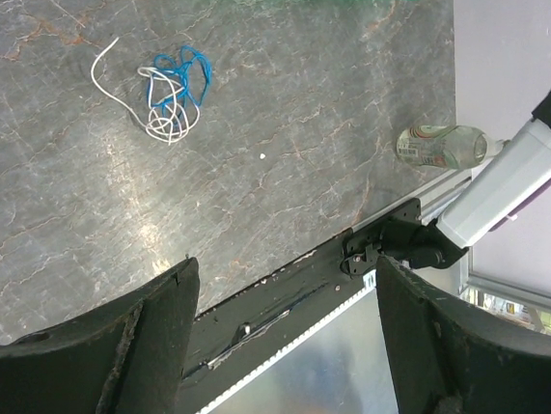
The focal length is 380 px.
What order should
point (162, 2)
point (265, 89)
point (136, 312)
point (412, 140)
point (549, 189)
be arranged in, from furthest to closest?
1. point (549, 189)
2. point (412, 140)
3. point (265, 89)
4. point (162, 2)
5. point (136, 312)

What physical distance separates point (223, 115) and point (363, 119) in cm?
23.5

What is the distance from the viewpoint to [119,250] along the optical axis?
0.37m

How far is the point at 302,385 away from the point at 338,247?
8.50 inches

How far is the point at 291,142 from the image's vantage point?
0.48 m

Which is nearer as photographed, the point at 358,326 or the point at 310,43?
the point at 310,43

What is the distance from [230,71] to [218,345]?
12.48 inches

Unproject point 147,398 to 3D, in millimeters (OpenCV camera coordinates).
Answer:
(-33, 48, 95)

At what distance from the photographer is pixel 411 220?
658mm

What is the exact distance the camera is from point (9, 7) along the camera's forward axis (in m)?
0.29

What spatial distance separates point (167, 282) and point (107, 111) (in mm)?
279

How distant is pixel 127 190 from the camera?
36.7 cm

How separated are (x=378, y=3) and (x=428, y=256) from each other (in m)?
0.37

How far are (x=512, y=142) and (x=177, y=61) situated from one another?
35.8cm

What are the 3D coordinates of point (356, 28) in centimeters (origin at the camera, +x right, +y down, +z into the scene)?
(11.2, -24.5, 51.8)

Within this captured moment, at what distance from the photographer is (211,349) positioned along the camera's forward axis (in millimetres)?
453

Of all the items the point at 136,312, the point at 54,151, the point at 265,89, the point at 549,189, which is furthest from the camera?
the point at 549,189

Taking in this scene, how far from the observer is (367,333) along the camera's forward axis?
25.39 inches

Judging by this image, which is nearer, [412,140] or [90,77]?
[90,77]

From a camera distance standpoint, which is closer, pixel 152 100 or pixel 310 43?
pixel 152 100

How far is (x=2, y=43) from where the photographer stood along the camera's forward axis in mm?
295

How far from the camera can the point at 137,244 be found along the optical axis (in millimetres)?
381

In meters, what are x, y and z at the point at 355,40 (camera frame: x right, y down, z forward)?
(0.111, -0.230, 0.521)
